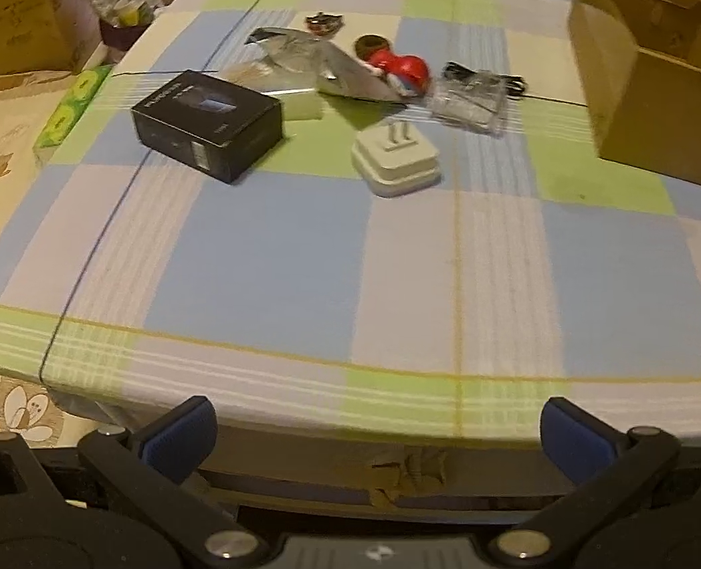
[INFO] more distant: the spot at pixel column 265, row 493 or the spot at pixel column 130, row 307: The spot at pixel column 265, row 493
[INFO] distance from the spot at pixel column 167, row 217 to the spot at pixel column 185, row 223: 2 cm
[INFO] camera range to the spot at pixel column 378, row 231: 39 cm
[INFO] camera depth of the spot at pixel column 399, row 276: 36 cm
